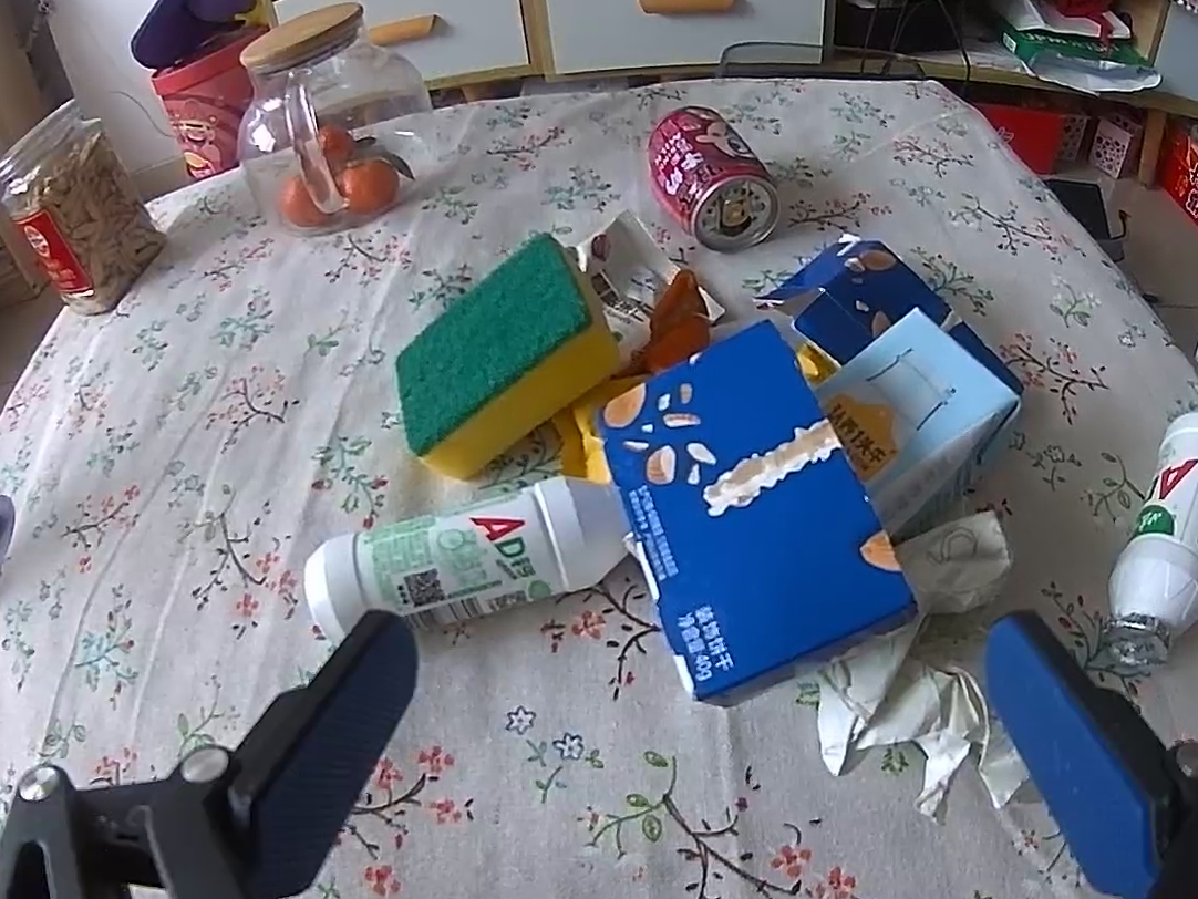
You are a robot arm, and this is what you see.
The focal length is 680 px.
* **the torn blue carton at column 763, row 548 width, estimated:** 5.7 cm.
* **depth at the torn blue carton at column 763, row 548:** 16.0 cm.
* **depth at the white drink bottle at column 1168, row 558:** 18.2 cm.
